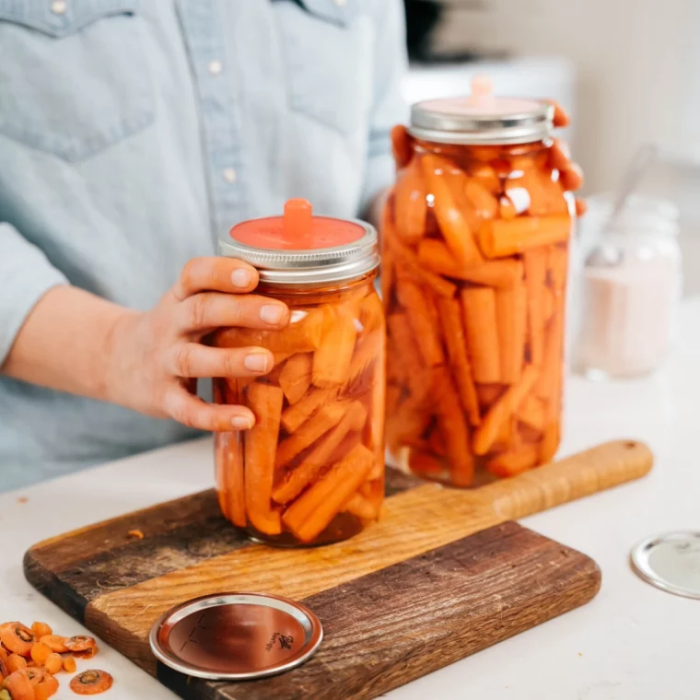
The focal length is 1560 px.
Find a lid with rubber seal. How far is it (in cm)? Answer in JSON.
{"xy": [304, 247], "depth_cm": 83.4}
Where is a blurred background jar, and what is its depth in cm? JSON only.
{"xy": [626, 286], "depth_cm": 116.1}
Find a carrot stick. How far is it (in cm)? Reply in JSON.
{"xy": [262, 457], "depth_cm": 85.4}
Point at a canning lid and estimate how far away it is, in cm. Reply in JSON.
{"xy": [236, 635], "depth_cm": 78.6}
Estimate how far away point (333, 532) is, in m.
0.88
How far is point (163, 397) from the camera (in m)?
0.89
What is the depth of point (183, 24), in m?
1.05
